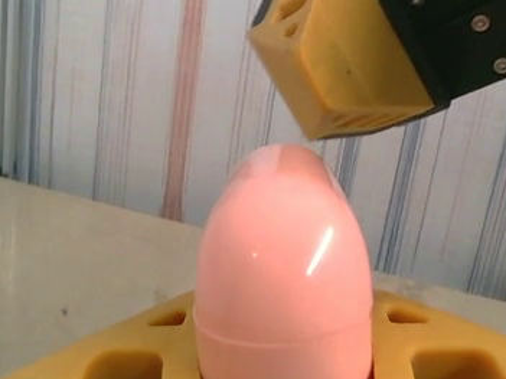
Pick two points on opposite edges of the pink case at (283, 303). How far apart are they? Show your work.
Actual size ≈ 2.0 cm
Endpoints: (195, 303), (371, 303)
Size in the image = 371 − 195 = 176 px
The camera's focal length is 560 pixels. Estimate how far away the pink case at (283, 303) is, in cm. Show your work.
Depth = focal length × actual size ÷ size in the image = 560 × 2.0 ÷ 176 = 6.4 cm
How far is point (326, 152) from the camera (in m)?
0.71
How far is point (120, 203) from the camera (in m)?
0.80
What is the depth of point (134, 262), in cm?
59.7
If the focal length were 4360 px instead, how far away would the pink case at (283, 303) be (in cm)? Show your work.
Depth = focal length × actual size ÷ size in the image = 4360 × 2.0 ÷ 176 = 49.5 cm
